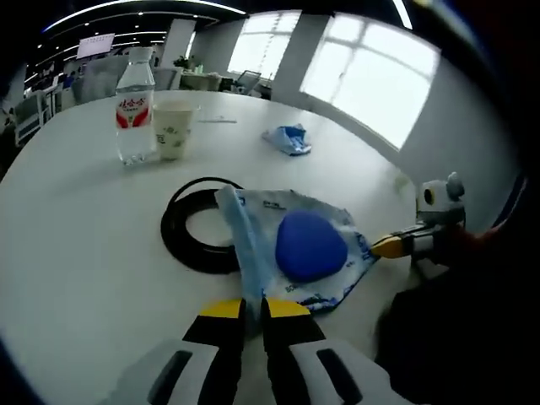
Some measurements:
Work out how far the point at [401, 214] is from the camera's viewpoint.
13.8 inches.
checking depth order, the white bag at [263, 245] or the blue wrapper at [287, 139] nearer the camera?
The white bag.
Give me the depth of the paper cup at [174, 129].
8.6 inches.
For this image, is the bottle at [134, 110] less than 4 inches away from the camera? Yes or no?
No.
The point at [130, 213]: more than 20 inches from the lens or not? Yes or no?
No.
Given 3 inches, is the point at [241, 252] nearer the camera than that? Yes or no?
No.
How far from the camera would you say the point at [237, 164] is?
11.2 inches.
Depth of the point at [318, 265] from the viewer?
6.1 inches.
